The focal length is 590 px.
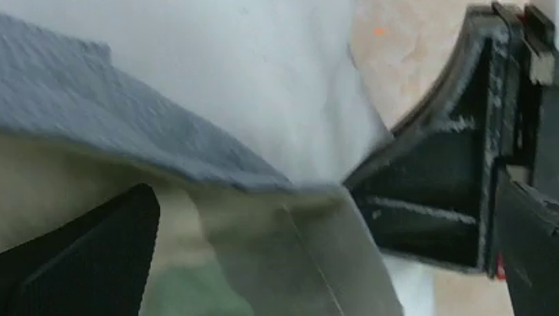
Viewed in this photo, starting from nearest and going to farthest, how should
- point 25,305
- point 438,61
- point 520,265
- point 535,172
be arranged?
point 25,305 → point 520,265 → point 535,172 → point 438,61

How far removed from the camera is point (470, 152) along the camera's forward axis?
0.219m

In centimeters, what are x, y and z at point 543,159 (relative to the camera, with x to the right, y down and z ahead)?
(9.1, 0.1, 19.6)

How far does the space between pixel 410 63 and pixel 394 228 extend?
0.227 m

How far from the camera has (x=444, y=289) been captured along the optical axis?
431 mm

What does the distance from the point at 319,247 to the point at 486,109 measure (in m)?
0.080

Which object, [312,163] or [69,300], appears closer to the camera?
[69,300]

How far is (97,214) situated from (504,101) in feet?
0.478

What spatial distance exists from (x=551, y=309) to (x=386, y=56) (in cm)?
34.0

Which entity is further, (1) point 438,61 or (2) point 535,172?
(1) point 438,61

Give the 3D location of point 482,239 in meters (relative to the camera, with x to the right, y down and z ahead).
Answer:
(0.079, 0.032, 0.225)

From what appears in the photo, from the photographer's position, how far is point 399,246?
0.788 ft

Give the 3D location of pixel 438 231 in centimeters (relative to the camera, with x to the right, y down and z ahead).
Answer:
(6.5, 2.9, 23.4)

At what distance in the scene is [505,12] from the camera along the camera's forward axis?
0.212 m

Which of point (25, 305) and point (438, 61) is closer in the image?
point (25, 305)

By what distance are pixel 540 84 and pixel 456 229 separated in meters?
0.069

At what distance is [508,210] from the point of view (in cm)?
14.0

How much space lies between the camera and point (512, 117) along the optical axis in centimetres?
20.5

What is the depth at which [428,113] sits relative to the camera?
0.225m

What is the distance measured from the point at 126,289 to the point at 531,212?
0.292 ft

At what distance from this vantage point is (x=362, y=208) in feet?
0.797

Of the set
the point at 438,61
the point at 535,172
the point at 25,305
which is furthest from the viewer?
the point at 438,61

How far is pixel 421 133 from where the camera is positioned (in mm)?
223
